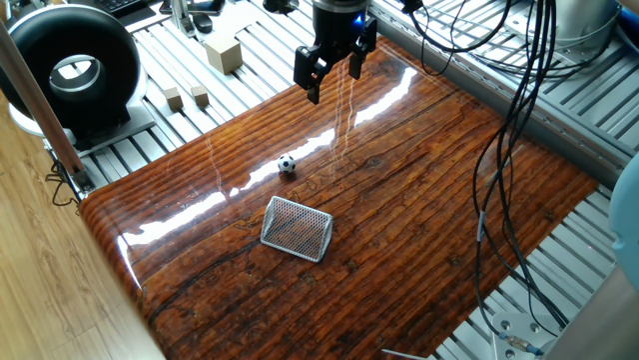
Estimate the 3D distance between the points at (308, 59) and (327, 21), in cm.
5.7
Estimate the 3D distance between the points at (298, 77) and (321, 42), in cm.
6.3
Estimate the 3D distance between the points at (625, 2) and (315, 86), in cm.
41.3
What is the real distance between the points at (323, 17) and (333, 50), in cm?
5.8
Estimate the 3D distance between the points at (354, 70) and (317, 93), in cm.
9.1
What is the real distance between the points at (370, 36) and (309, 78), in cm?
12.5
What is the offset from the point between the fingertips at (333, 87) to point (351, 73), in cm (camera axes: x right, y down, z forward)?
3.0, -2.6, 1.7
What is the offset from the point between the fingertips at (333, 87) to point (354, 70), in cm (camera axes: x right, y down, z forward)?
3.4, -2.9, 0.7
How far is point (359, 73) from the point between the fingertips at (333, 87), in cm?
4.9
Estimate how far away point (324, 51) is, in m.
0.65
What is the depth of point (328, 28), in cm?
62.0
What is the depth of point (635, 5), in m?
0.35
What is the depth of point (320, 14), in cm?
61.3
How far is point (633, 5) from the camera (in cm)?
35.6
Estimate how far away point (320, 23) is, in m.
0.62
